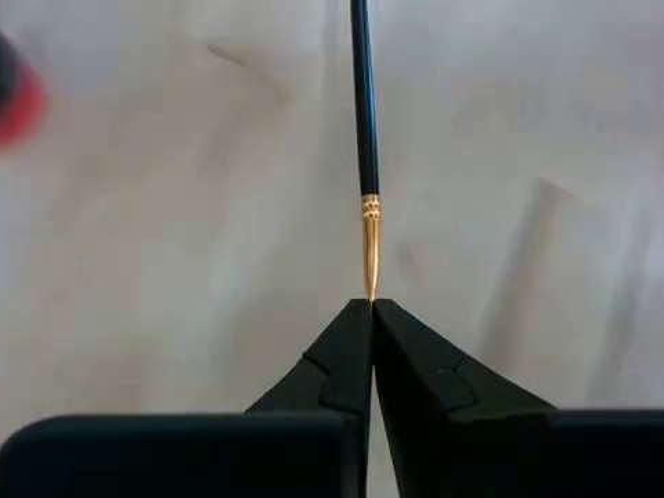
1. Is the distance from the camera to the spot at pixel (465,399) greater than the distance to the spot at pixel (320,222)?
nope
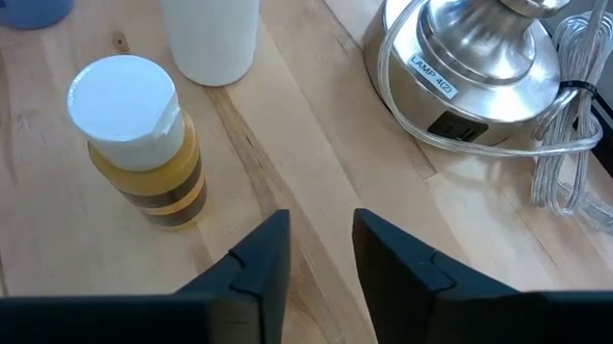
2. Is the distance from the camera to the spot at pixel (64,24) greater than the distance to the spot at pixel (115,68)?
yep
